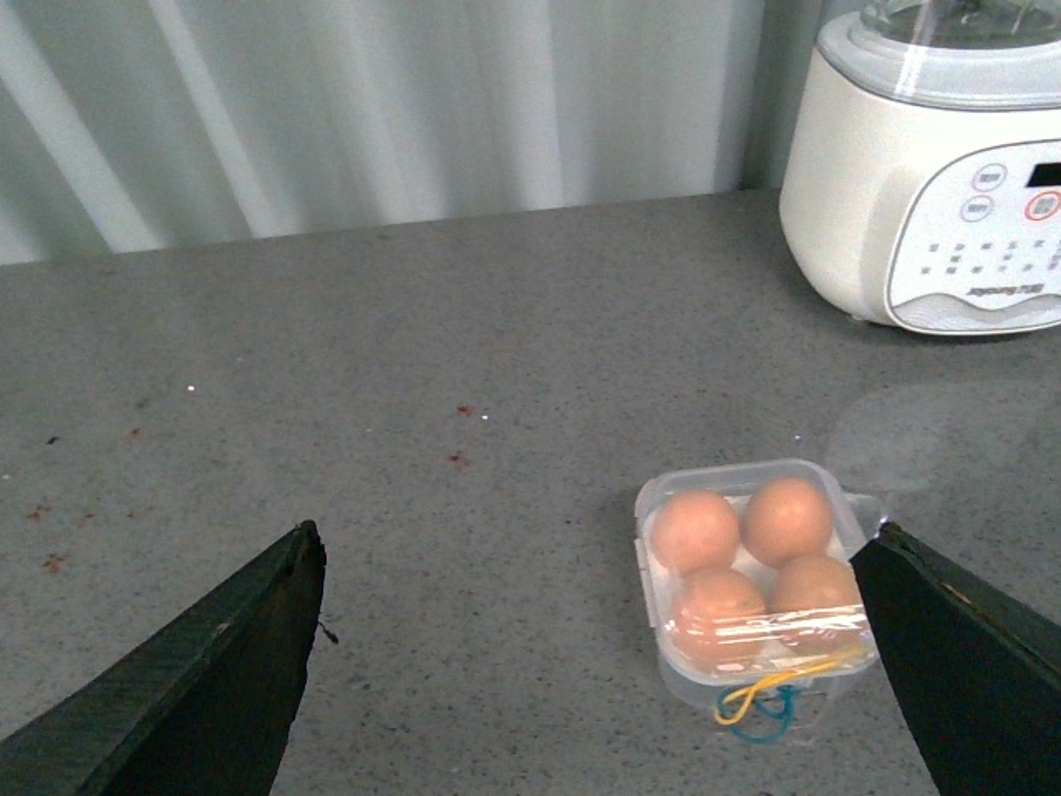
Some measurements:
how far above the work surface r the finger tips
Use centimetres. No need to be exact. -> 23 centimetres
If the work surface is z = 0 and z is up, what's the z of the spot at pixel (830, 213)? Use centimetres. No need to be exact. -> 9 centimetres
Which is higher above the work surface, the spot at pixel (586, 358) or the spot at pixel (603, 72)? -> the spot at pixel (603, 72)
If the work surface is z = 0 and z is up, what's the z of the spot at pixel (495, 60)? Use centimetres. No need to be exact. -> 15 centimetres
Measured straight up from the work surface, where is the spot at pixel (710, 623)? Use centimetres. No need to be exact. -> 5 centimetres
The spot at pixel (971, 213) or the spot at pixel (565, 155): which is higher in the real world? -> the spot at pixel (971, 213)
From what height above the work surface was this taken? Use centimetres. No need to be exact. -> 32 centimetres
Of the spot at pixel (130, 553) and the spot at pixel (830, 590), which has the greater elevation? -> the spot at pixel (830, 590)
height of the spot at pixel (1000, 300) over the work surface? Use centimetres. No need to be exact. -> 5 centimetres
